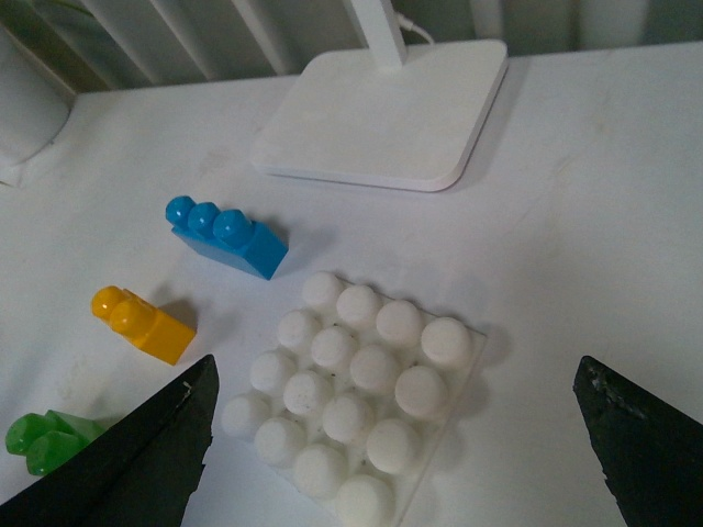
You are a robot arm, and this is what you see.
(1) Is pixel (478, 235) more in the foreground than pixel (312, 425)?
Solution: no
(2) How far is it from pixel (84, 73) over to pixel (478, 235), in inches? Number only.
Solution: 30.6
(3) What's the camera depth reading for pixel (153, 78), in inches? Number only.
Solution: 26.0
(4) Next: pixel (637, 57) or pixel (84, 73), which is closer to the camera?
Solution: pixel (637, 57)
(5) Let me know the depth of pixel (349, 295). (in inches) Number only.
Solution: 11.2
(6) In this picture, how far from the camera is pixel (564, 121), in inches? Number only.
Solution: 12.7
